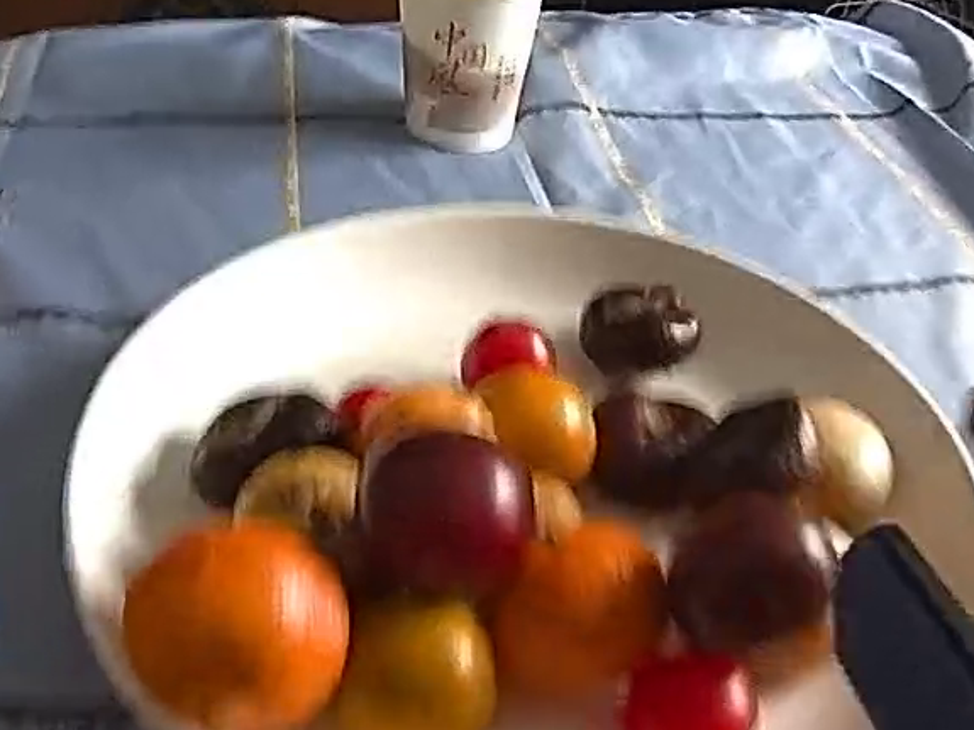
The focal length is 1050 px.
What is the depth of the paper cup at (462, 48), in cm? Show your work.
True size: about 5.9 cm
Endpoints: (403, 48), (531, 48)
Size in the image = 531 - 403 = 128 px
Depth = focal length * true size / size in the image = 1050 * 5.9 / 128 = 48.4 cm
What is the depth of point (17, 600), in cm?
26.0
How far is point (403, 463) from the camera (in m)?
0.220
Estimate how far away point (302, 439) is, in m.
0.264
